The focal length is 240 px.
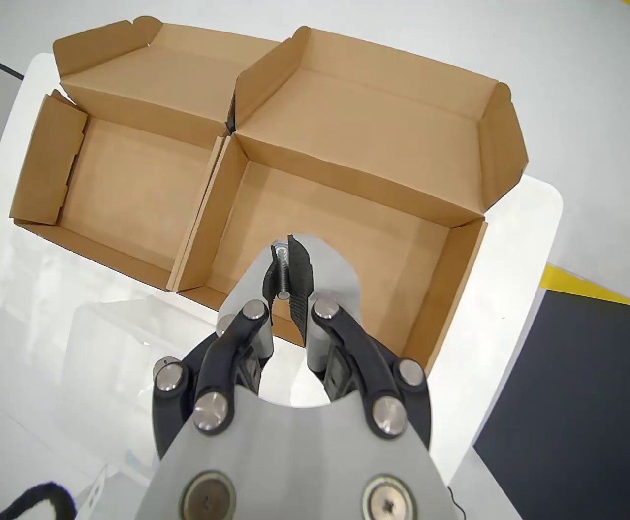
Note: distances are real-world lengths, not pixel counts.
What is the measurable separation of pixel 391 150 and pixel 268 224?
0.630ft

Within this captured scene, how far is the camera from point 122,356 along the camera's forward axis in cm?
38.5

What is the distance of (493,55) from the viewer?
19.23 inches

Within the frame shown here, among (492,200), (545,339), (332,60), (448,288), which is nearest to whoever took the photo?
(492,200)

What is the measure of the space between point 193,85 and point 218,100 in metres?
0.061

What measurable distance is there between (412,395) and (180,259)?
297mm

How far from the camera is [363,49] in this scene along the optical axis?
0.356m

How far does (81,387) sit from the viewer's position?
336 millimetres

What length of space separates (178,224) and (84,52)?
13.06 inches

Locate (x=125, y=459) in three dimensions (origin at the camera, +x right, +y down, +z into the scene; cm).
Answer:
(-23.4, 28.0, 29.6)

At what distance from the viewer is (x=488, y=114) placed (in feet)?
1.063

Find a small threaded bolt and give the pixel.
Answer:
(281, 277)

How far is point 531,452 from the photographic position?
0.662 meters

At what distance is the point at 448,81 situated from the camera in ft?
1.113

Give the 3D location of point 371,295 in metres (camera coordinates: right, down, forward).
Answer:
(0.097, 0.062, 0.327)

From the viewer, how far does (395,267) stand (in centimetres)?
32.3

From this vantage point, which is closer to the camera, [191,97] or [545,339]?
[191,97]
